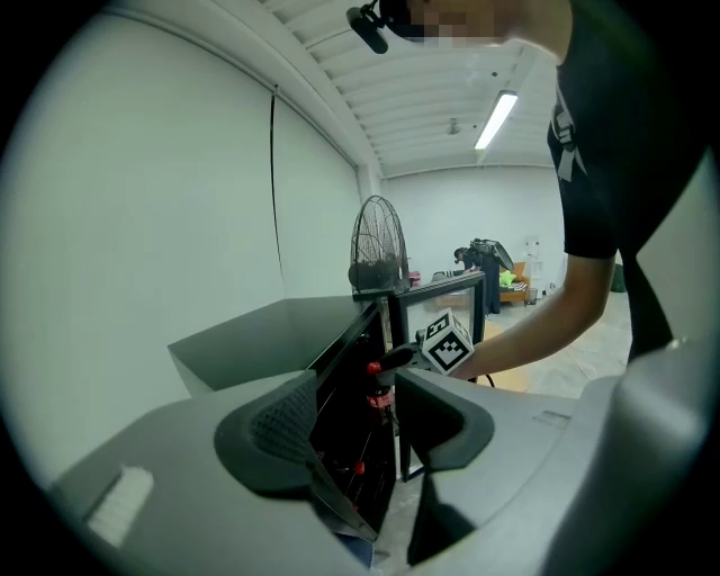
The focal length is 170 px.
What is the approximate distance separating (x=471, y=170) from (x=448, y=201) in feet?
2.703

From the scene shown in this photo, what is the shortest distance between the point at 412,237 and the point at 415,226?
0.226 m

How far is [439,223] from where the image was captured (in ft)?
9.580

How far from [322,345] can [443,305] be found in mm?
400

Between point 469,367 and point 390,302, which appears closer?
point 469,367

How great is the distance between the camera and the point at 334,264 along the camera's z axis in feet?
5.363

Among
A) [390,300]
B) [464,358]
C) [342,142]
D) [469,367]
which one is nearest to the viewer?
[464,358]

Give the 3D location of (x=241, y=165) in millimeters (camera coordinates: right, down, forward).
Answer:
(-622, -634, 664)

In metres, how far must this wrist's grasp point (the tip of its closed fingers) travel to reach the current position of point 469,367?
0.275

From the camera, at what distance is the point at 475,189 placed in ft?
8.458

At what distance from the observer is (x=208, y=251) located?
1.828 ft

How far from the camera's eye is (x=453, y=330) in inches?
9.63

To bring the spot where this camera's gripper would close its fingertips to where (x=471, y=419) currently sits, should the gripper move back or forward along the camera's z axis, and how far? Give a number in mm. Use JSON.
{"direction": "back", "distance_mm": 65}

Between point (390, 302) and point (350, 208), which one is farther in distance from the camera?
point (350, 208)

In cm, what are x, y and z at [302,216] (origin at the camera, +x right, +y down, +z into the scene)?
(-43.5, -52.6, 117.1)

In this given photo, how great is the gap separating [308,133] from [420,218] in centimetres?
241.7

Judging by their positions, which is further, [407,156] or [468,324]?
[407,156]

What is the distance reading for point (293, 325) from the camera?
30.1cm

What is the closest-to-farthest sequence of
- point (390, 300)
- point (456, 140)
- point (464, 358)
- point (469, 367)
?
point (464, 358) → point (469, 367) → point (390, 300) → point (456, 140)

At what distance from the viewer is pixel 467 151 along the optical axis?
222.1cm

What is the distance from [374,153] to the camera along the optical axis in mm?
2338

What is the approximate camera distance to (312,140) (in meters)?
1.254

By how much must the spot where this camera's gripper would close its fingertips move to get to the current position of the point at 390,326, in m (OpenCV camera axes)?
(0.070, 0.048, 0.315)

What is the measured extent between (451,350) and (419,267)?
10.336 ft

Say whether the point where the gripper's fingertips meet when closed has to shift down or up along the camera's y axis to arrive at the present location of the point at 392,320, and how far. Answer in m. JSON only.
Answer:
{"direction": "down", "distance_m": 0.030}

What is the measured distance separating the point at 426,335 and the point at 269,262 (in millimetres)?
903

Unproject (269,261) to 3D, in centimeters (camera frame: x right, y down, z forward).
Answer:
(-51.7, -14.6, 89.0)
